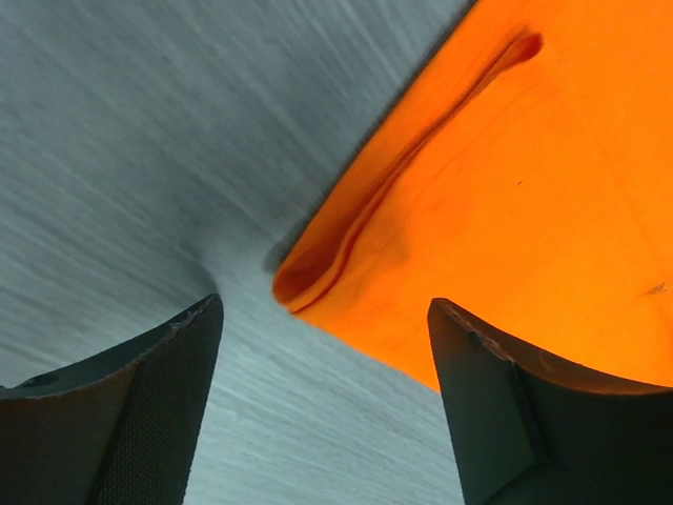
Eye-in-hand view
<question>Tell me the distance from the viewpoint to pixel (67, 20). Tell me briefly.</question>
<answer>Somewhere near 101 mm.</answer>
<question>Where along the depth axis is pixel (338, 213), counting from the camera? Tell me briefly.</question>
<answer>I'd estimate 149 mm.</answer>
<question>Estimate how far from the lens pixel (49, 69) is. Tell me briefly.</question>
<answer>The depth is 104 mm.</answer>
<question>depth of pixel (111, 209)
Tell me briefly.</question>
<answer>Maybe 124 mm.</answer>
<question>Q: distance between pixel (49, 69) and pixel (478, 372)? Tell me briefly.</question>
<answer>Roughly 132 mm in a straight line.</answer>
